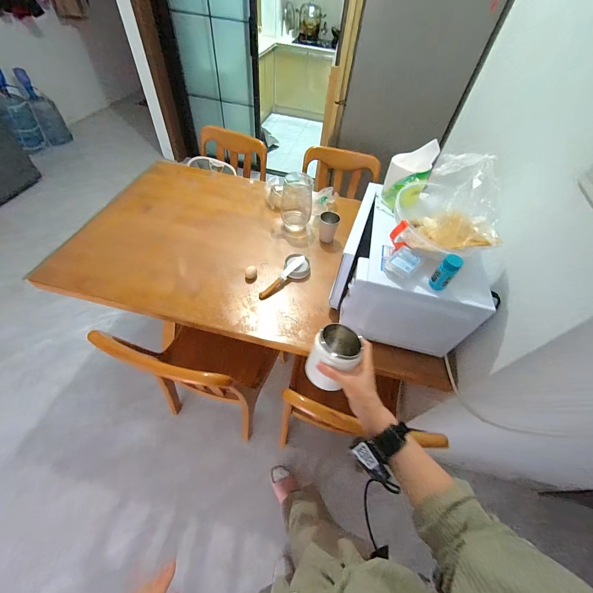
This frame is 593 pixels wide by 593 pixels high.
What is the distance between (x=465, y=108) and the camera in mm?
1312

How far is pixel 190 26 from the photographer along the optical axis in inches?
79.14

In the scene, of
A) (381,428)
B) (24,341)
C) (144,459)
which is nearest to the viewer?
(381,428)

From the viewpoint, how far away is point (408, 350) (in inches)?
32.15

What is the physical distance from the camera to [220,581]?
103.7 centimetres

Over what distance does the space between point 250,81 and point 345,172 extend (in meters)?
1.424

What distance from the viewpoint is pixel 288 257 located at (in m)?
0.974

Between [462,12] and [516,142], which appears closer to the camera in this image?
[516,142]

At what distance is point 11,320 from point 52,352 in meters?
0.325

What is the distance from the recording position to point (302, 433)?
1.316m

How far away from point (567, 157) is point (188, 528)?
1860mm

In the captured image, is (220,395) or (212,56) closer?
(220,395)

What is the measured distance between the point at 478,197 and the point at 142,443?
162.8cm

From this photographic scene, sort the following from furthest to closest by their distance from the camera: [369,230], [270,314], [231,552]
[231,552] > [270,314] > [369,230]

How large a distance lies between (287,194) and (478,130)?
932 mm

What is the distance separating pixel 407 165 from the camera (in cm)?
76.6

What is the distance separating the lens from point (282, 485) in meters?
1.202

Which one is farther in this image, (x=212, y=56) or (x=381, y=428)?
(x=212, y=56)

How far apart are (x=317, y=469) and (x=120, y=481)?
888 millimetres

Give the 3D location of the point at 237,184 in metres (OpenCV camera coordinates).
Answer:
(-0.283, -0.539, 1.307)

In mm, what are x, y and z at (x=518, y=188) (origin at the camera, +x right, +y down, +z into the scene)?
(829, -404, 1015)

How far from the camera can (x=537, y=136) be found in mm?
887

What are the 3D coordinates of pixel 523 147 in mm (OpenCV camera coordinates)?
(800, -525, 954)
